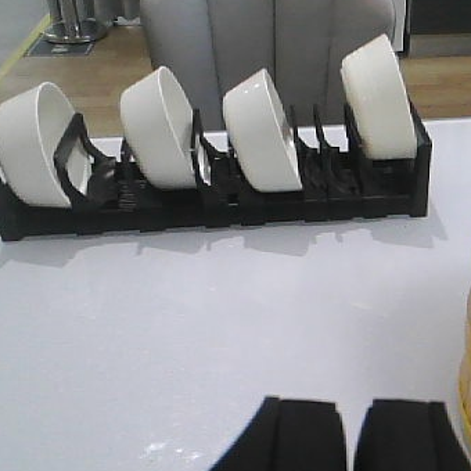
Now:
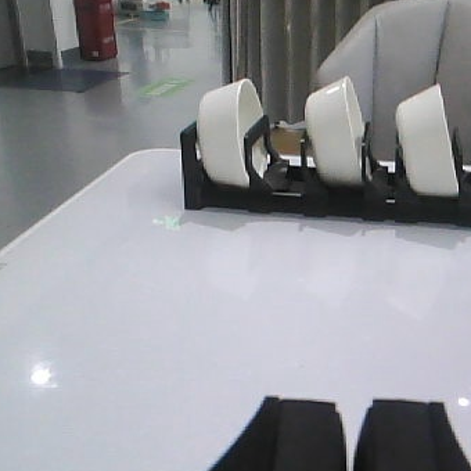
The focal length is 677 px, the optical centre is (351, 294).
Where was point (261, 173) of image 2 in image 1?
[83, 187]
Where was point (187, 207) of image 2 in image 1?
[5, 239]
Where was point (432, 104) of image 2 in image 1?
[259, 96]
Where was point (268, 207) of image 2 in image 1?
[98, 226]
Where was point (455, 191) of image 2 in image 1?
[298, 187]
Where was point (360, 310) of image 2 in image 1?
[210, 362]
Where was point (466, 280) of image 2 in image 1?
[318, 298]
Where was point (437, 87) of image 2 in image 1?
[261, 73]
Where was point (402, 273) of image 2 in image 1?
[252, 299]
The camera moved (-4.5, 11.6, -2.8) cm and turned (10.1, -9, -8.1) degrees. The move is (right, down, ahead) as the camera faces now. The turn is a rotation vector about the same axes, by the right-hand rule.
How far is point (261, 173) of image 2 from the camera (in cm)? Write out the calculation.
Same point in image 1: (83, 187)
Lens distortion: small
Without the rotation = (83, 187) rotated by (-10.1, 9, 8.1) degrees = (211, 282)
Parallax in y = 282 - 173 = 109 px
Pixels from centre = 282 - 294 = -12 px
Depth = (focal length × move down - pixels from centre × move ahead) / parallax = (677 × 11.6 - (-12) × (-2.8)) / 109 = (7853.2 - 33.6) / 109 = 7819.6 / 109 = 71.7 cm
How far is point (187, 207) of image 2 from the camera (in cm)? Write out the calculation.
Same point in image 1: (5, 239)
Lens distortion: small
Without the rotation = (5, 239) rotated by (-10.1, 9, 8.1) degrees = (133, 320)
Parallax in y = 320 - 207 = 113 px
Pixels from centre = 320 - 294 = 26 px
Depth = (focal length × move down - pixels from centre × move ahead) / parallax = (677 × 11.6 - 26 × (-2.8)) / 113 = (7853.2 - (-72.8)) / 113 = 7926 / 113 = 70.1 cm
